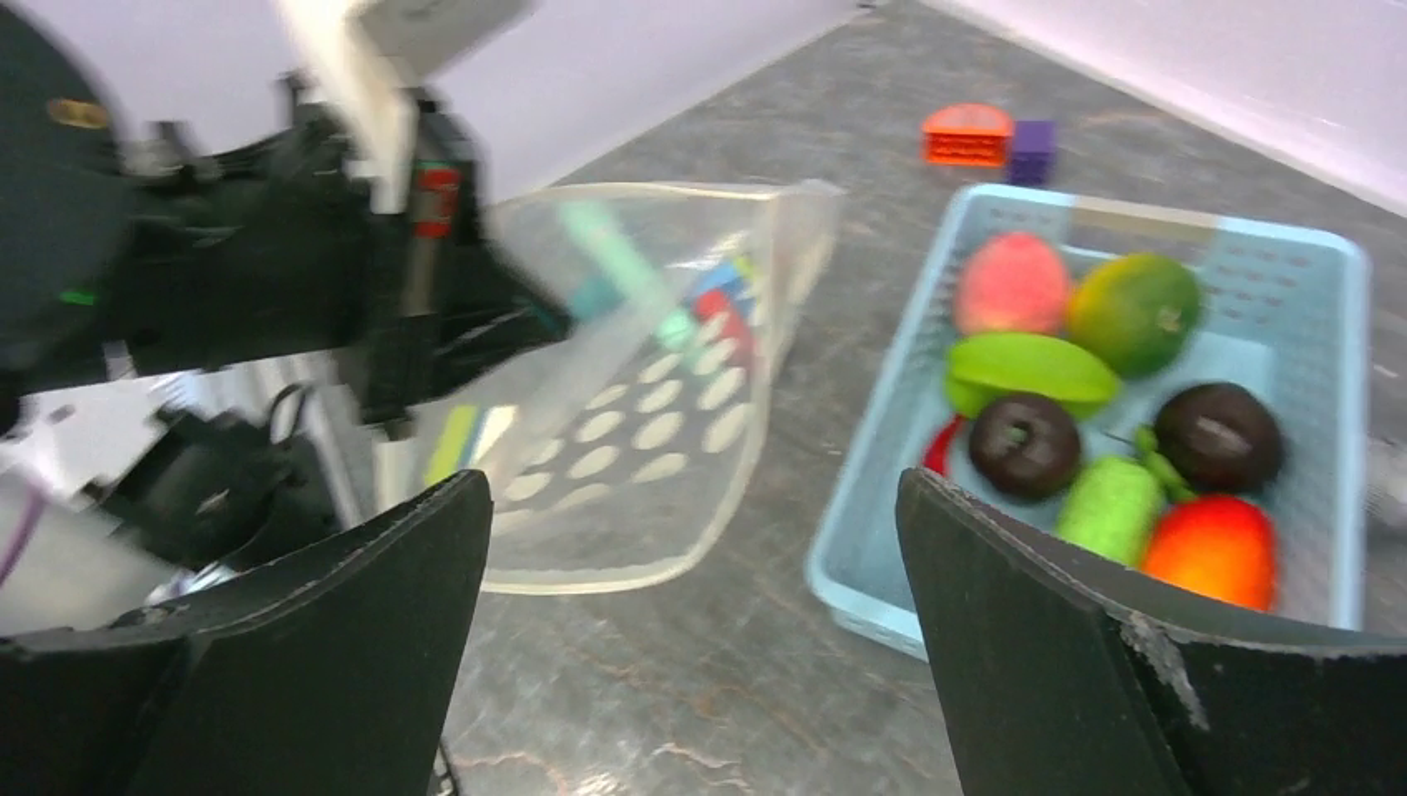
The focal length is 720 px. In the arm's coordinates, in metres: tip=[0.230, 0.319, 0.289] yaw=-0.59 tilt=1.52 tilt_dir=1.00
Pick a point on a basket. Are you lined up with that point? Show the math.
Basket: pixel (1276, 340)
Where the gripper would land if it went straight down: (797, 742)
Offset right in the image ≈ 0.301 m
Offset up in the image ≈ 0.204 m
Image right, in the arm's axes = (cos(yaw), sin(yaw)) = (cos(-0.59), sin(-0.59)) = (0.831, -0.556)
Image up, in the arm's axes = (-sin(yaw), cos(yaw)) = (0.556, 0.831)
Move = offset right × image right + offset up × image up = 0.301 × (0.831, -0.556) + 0.204 × (0.556, 0.831) = (0.364, 0.002) m
New position = tip + move = (0.230, 0.319) + (0.364, 0.002) = (0.594, 0.321) m
Distance to move = √(0.364² + 0.002²) = 0.364 m
Lined up (within 0.02 m)? 0.364 ≥ 0.02, so no
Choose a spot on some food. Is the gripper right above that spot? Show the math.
Food: pixel (1135, 305)
Where the gripper would land if it went straight down: (797, 742)
Offset right in the image ≈ 0.211 m
Offset up in the image ≈ 0.205 m
Image right, in the arm's axes = (cos(yaw), sin(yaw)) = (cos(-0.59), sin(-0.59)) = (0.831, -0.556)
Image up, in the arm's axes = (-sin(yaw), cos(yaw)) = (0.556, 0.831)
Move = offset right × image right + offset up × image up = 0.211 × (0.831, -0.556) + 0.205 × (0.556, 0.831) = (0.289, 0.053) m
New position = tip + move = (0.230, 0.319) + (0.289, 0.053) = (0.519, 0.372) m
Distance to move = √(0.289² + 0.053²) = 0.294 m
Lined up (within 0.02 m)? 0.294 ≥ 0.02, so no
